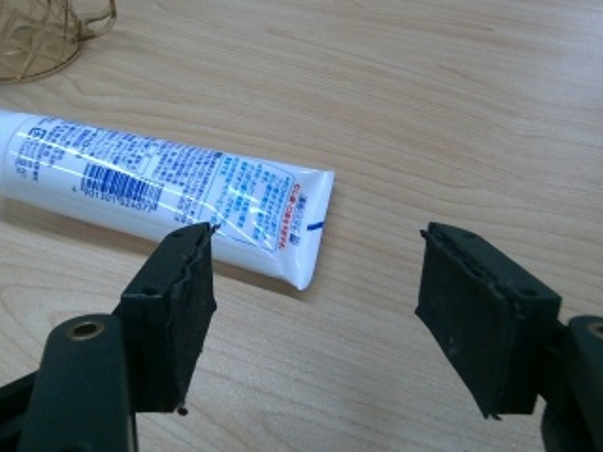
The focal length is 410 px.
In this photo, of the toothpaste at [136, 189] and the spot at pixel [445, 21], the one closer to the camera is the toothpaste at [136, 189].
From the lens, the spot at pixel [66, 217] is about 7.1 inches away.
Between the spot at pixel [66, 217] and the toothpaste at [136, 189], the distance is 2.0 inches.
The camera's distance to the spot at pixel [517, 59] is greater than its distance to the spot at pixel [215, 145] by 2.0 inches.
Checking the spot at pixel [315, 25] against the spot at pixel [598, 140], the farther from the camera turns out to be the spot at pixel [315, 25].
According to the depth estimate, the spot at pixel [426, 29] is 11.1 inches from the camera.
